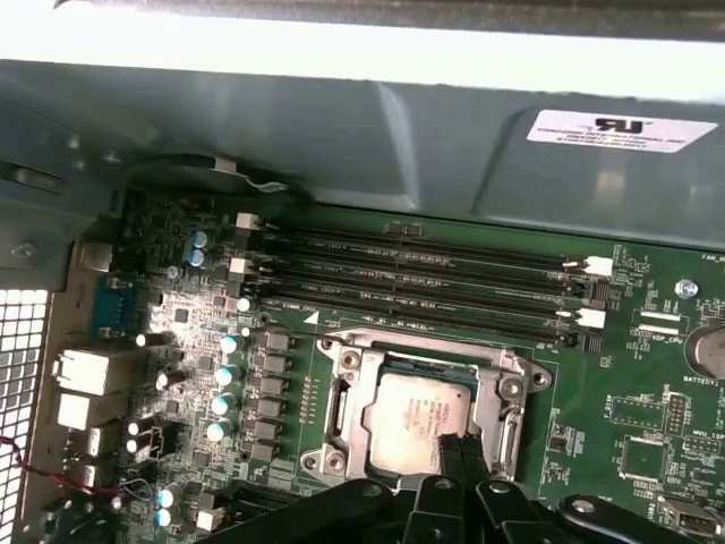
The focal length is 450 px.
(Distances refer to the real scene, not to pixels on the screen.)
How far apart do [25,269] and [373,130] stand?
0.15m

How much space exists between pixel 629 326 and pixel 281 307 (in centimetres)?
15.1

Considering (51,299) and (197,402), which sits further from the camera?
(197,402)

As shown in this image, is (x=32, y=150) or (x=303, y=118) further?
(x=32, y=150)

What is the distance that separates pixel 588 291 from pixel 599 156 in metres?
0.09

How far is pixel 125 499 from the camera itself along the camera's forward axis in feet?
0.69

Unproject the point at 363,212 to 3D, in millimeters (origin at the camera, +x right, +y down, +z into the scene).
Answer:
(1, -31, 205)

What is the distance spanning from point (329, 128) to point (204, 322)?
131 millimetres

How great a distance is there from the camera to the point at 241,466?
0.21 meters

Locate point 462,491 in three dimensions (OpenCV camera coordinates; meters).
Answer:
(0.024, 0.050, 0.105)

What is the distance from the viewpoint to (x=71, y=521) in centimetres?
20.6

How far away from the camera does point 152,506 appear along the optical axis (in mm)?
218

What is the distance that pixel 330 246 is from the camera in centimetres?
20.6

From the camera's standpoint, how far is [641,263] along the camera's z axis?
18.5cm

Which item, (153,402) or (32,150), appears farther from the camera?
(153,402)

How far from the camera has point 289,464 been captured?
0.678 feet

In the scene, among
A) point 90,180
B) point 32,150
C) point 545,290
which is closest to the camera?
point 32,150

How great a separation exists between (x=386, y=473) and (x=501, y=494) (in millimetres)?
96

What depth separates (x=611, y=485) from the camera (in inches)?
7.23

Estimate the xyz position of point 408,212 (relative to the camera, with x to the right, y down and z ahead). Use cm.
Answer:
(2.2, -3.0, 20.1)

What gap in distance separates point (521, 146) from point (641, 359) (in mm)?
130

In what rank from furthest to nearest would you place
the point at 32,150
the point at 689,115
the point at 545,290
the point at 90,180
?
the point at 545,290 → the point at 90,180 → the point at 32,150 → the point at 689,115

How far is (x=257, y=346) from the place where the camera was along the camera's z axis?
8.29 inches
